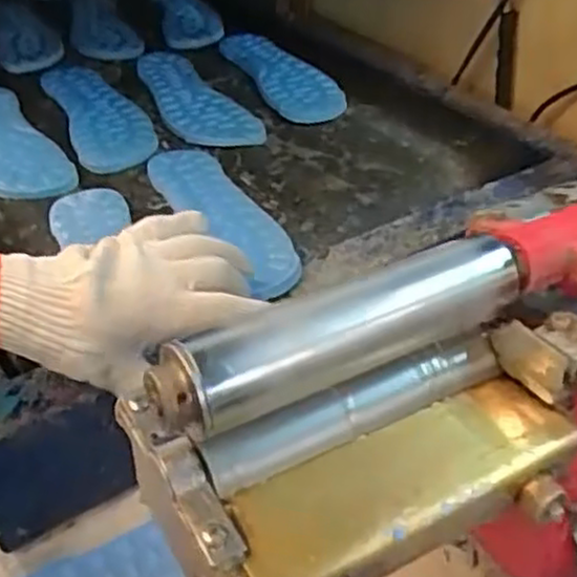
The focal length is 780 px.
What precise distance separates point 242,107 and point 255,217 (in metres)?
0.218

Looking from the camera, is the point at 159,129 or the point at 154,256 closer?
the point at 154,256

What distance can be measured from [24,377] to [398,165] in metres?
0.390

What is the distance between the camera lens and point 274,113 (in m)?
0.798

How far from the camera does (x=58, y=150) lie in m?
0.729

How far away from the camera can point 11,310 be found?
0.421m

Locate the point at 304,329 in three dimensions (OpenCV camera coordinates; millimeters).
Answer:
(6, 16, 306)

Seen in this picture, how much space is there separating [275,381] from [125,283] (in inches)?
7.04

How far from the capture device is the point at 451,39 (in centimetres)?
101.6

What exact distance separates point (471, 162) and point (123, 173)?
323 millimetres

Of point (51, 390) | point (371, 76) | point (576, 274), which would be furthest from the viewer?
point (371, 76)

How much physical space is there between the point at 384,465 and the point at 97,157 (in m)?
0.498

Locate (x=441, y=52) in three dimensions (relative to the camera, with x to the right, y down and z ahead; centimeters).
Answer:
(20.7, -32.0, 104.8)

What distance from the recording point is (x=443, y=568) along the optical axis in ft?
1.660

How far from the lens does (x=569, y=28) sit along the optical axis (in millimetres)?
729

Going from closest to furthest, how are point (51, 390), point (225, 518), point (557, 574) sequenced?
point (225, 518) < point (557, 574) < point (51, 390)

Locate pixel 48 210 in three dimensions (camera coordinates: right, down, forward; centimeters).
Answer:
(-20.0, -6.5, 65.0)

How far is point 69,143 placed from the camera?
29.15 inches

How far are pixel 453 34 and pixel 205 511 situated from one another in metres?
0.861

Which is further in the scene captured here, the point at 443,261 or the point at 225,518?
the point at 443,261

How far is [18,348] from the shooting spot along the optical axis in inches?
16.85

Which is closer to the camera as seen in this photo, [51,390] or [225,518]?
[225,518]

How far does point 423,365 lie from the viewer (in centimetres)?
35.7
